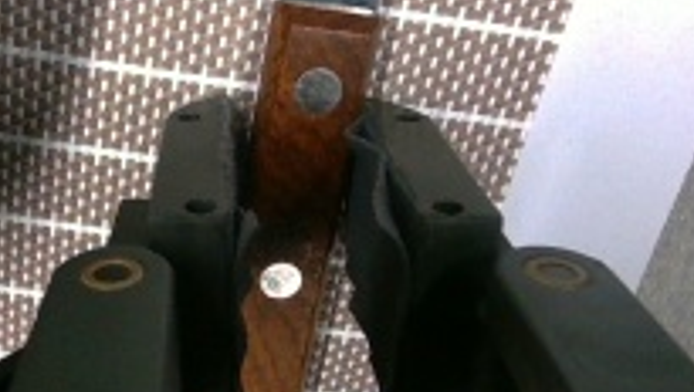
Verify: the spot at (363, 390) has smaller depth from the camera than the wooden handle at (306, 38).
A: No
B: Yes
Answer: A
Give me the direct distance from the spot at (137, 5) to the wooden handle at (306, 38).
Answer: 25 millimeters
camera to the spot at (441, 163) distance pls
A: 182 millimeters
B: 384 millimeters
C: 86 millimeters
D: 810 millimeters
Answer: C
